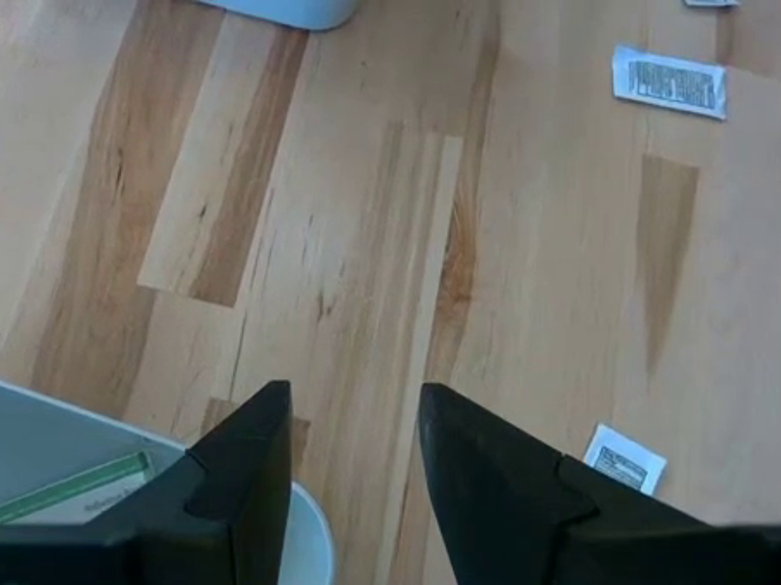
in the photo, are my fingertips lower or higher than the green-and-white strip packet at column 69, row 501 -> higher
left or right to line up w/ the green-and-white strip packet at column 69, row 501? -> left
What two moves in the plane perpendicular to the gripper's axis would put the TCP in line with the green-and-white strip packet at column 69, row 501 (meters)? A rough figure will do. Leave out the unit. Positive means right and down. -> (-0.11, 0.09)
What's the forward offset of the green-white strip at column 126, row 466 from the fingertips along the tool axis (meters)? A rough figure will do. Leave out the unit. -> 0.09
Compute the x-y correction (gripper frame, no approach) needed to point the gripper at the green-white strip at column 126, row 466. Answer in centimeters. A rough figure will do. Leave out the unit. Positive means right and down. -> (-8, 8)
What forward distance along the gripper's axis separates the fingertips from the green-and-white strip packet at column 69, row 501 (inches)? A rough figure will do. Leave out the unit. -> 3
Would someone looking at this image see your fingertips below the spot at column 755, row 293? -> yes
